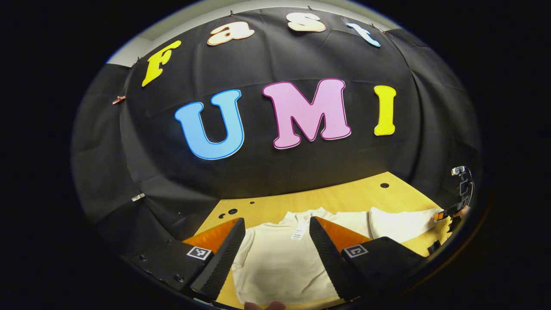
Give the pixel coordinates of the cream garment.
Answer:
(280, 262)

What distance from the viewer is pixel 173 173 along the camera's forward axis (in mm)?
648

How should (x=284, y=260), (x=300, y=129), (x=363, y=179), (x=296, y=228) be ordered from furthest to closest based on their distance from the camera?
(x=363, y=179) > (x=300, y=129) > (x=296, y=228) > (x=284, y=260)

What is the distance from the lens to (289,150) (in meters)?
0.600

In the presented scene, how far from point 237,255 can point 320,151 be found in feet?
1.935

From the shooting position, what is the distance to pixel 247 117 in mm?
535

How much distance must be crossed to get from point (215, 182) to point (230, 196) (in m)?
0.126

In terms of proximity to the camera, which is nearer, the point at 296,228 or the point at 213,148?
the point at 296,228

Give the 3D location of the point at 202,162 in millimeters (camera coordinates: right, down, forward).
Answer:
(-361, 23, 622)

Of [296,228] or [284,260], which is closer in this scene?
[284,260]

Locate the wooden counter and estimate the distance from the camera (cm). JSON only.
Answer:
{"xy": [344, 200], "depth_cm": 55.9}

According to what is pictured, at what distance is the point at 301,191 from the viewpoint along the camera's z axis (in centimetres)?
72.2

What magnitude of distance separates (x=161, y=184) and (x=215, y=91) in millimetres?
690

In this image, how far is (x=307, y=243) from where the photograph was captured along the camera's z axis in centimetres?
36.8

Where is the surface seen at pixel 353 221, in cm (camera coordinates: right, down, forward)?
(29.2, 26.8, 39.7)

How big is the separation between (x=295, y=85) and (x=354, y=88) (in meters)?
0.267

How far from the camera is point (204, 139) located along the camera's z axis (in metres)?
0.562

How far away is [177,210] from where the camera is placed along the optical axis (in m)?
0.662

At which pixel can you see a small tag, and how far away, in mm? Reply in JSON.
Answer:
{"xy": [299, 230], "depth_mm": 446}

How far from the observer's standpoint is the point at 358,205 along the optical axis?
0.488 m
